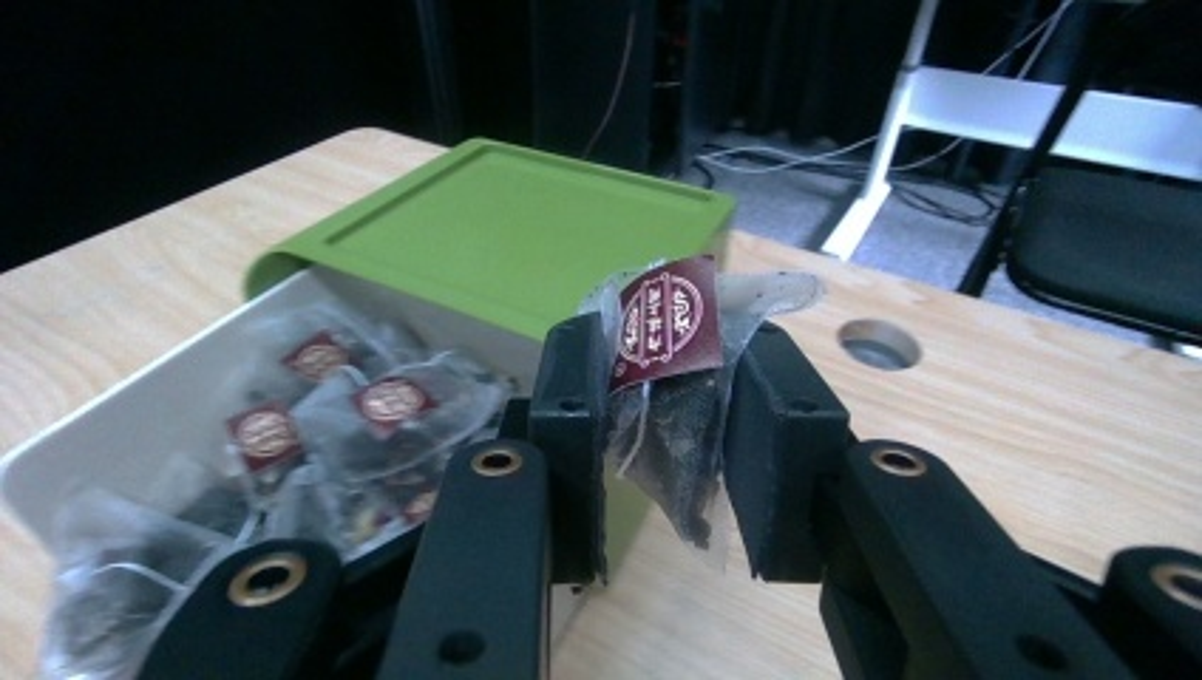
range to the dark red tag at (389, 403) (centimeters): 17.8
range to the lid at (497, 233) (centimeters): 24.2
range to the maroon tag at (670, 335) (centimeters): 8.4
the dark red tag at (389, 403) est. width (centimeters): 1.7
